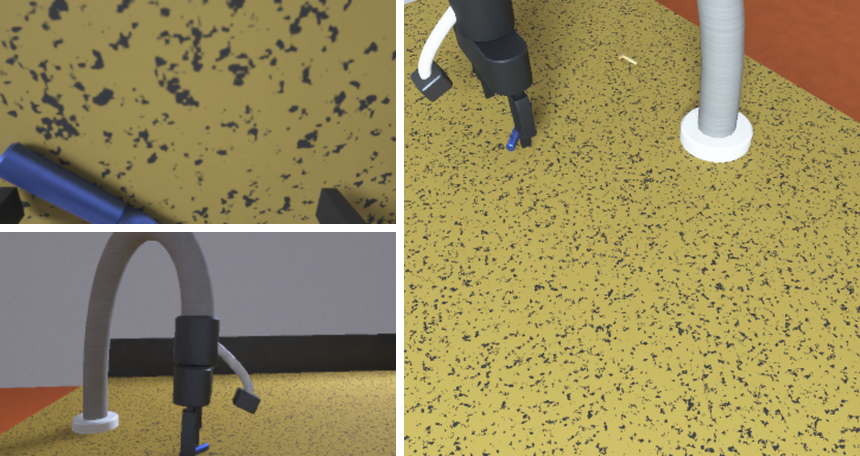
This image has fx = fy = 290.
Which one is closer up, the spot at x=269, y=25 or the spot at x=299, y=198?
Options: the spot at x=299, y=198 | the spot at x=269, y=25
the spot at x=269, y=25
The spot at x=264, y=217 is how far from the camera?
Options: 7.9 inches | 4.5 inches
4.5 inches
How distant is the spot at x=95, y=211 from the spot at x=299, y=198?
Options: 5.4 inches | 3.0 inches | 10.0 inches | 18.2 inches
3.0 inches
Need depth of the spot at x=211, y=128 from the camera.
Options: 3.7 inches | 8.1 inches | 1.7 inches | 17.5 inches
3.7 inches
How much distance separates the camera from the spot at x=294, y=86?
Options: 3.5 inches | 14.9 inches | 7.3 inches
3.5 inches
what depth is the spot at x=184, y=190 at
Options: 6.9 inches | 4.2 inches | 2.5 inches
4.2 inches
Please estimate how far the spot at x=211, y=128 lies from the spot at x=184, y=190.
Options: 1.1 inches | 0.6 inches
1.1 inches
